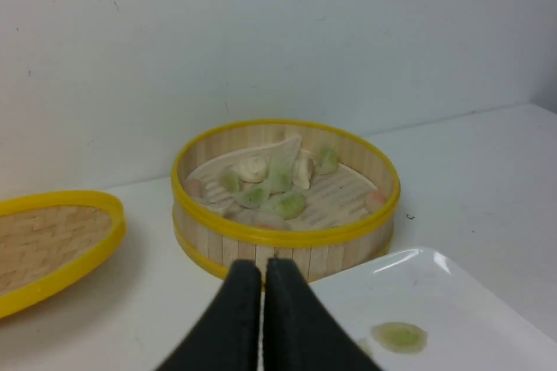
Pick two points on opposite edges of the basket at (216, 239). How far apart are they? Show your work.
True size ≈ 23.9 cm
Edge pixels: (173, 195), (397, 204)
Size in pixels = √((397 - 173)² + (204 - 195)²) = 224 px
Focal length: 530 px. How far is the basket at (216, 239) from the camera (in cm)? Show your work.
Depth = focal length × true size / size in pixels = 530 × 23.9 / 224 = 56.5 cm
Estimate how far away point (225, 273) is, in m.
0.535
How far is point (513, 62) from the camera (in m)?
0.909
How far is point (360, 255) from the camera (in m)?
0.555
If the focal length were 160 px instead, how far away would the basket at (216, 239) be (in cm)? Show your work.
Depth = focal length × true size / size in pixels = 160 × 23.9 / 224 = 17.1 cm
